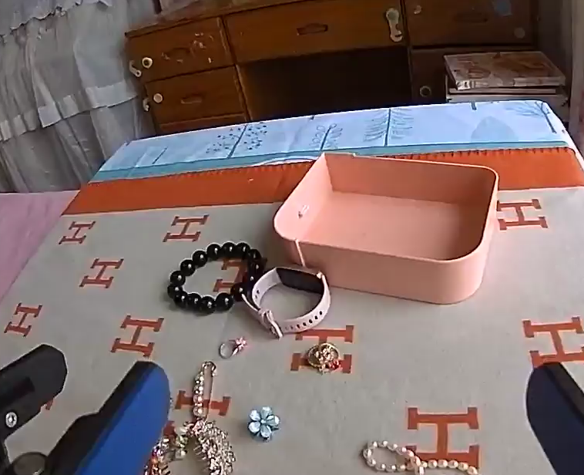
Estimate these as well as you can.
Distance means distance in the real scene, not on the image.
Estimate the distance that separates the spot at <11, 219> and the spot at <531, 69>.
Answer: Around 1203 mm.
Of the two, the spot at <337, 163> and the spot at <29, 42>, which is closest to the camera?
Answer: The spot at <337, 163>.
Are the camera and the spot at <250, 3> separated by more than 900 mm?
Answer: Yes.
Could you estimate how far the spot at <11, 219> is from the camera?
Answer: Around 944 mm.
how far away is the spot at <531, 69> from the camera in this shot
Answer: Around 873 mm.
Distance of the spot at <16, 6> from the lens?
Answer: Around 1363 mm.
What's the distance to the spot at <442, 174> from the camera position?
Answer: Around 419 mm.
